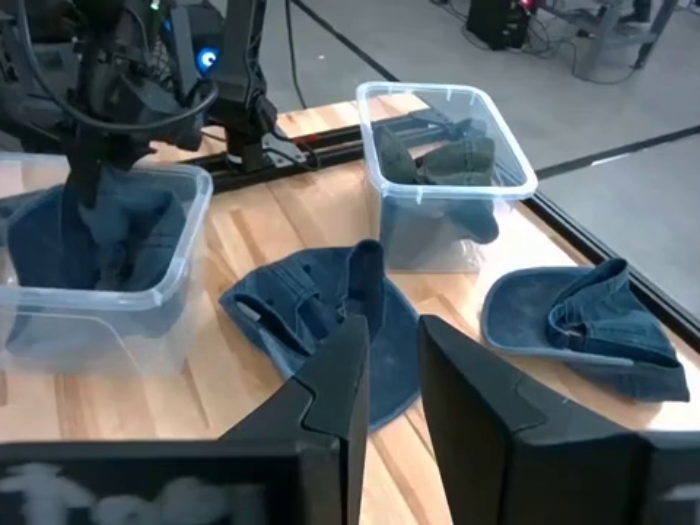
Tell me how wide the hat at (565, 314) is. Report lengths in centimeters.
20.6 cm.

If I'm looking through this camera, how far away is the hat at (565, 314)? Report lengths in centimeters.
55.3 cm.

